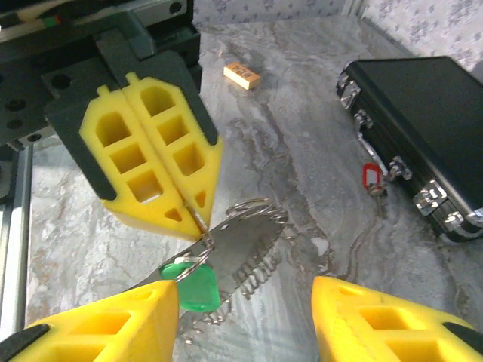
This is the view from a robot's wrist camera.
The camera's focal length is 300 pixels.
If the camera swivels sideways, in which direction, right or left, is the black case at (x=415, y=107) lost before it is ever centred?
left
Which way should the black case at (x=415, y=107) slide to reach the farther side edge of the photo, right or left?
left
